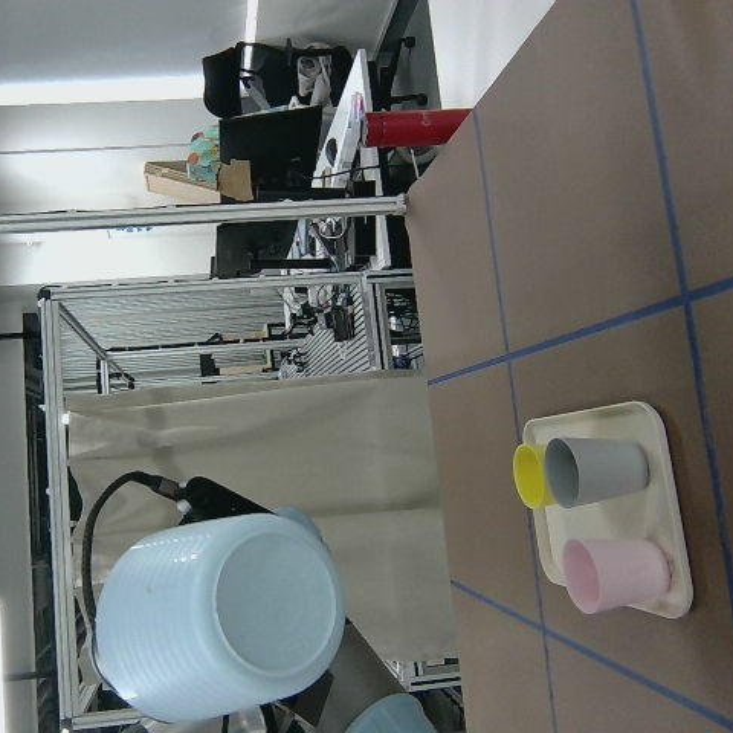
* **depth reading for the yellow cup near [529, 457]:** 33.3in
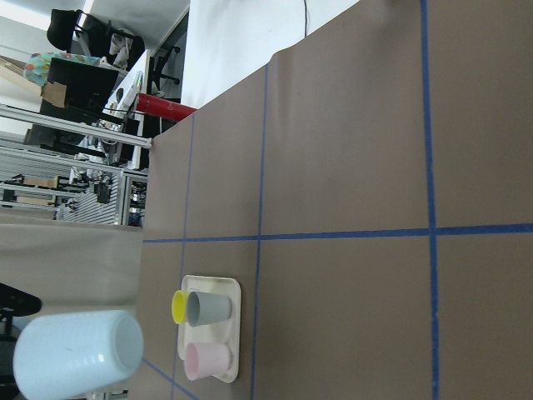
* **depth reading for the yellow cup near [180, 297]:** 36.3in
